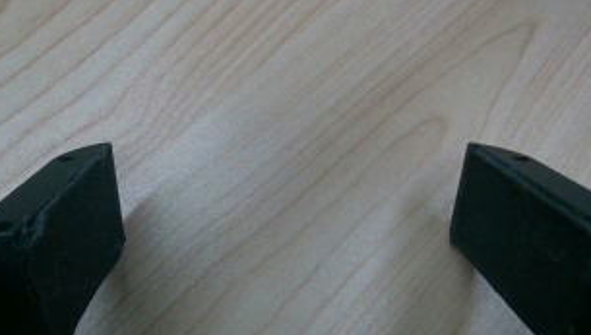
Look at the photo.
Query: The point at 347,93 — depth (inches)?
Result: 4.9 in.
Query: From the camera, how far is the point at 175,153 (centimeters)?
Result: 11.2 cm.
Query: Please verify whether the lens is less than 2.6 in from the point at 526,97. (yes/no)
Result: No.
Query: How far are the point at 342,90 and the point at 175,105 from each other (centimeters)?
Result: 4.8 cm.
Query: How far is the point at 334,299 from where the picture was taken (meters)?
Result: 0.100 m.
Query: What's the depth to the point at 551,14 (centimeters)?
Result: 14.5 cm.
